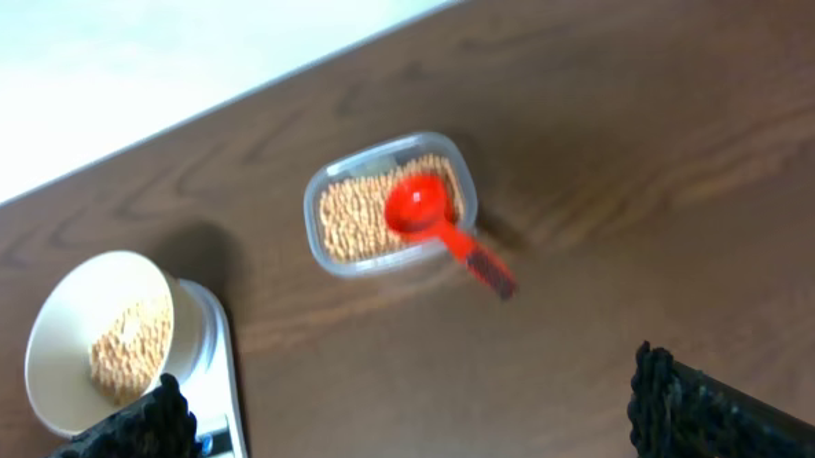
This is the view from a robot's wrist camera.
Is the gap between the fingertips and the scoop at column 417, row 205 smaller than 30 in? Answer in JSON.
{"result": true}
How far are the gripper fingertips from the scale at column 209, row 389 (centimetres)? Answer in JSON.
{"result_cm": 41.8}
